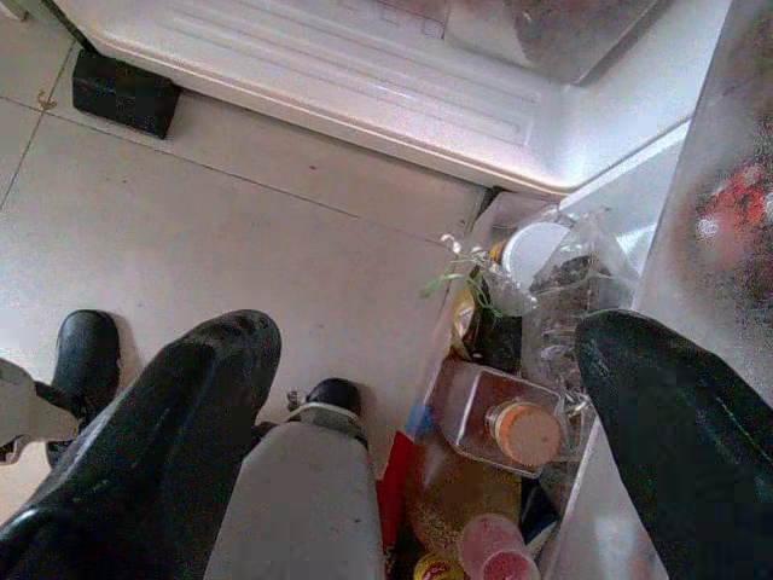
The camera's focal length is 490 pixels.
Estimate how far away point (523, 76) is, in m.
0.555
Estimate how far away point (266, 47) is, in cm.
54.3
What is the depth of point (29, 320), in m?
0.604
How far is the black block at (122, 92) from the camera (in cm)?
60.8
